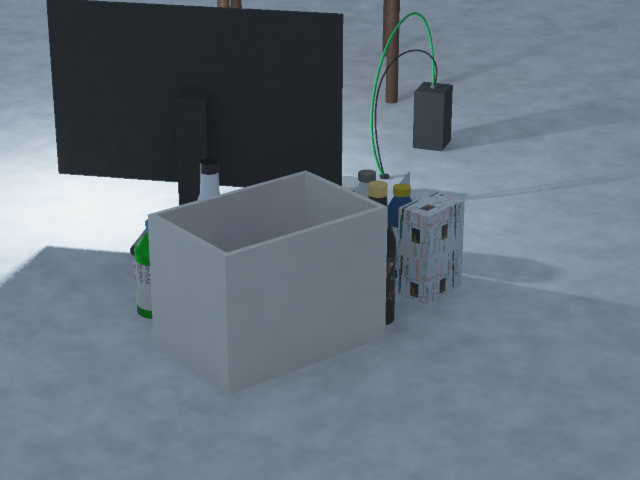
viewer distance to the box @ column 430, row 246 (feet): 8.1
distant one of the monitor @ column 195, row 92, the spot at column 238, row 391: monitor @ column 195, row 92
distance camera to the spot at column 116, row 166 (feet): 8.9
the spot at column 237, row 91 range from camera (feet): 8.5
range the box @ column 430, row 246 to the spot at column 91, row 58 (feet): 2.2
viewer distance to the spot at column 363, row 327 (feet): 7.7
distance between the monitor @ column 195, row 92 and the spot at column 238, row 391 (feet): 2.0
